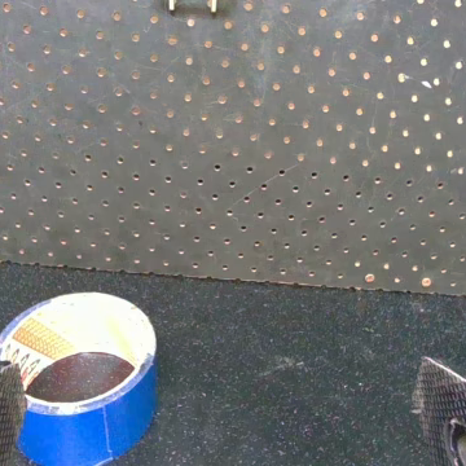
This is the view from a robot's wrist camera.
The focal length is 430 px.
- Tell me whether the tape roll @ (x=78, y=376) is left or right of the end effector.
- left
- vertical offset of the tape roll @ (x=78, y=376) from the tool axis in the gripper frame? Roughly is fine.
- down 14cm
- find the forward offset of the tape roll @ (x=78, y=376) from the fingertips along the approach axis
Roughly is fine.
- 13cm
